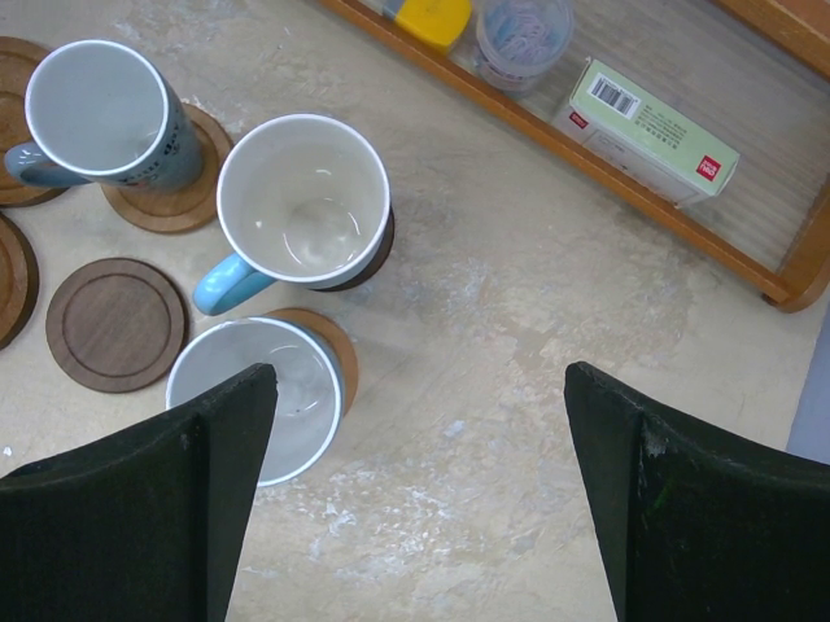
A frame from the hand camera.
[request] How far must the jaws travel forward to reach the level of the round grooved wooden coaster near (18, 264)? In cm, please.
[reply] Approx. 14.9 centimeters
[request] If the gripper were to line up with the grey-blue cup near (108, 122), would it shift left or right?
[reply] Left
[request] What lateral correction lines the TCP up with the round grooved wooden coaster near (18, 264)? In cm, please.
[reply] 26.1 centimeters left
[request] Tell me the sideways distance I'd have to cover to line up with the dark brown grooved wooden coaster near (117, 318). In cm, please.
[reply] 20.2 centimeters left
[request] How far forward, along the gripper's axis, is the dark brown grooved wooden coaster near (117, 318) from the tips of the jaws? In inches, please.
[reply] Approx. 5.1 inches
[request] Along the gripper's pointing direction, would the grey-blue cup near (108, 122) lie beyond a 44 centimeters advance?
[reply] No
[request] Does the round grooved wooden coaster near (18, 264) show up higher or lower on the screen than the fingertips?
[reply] Higher
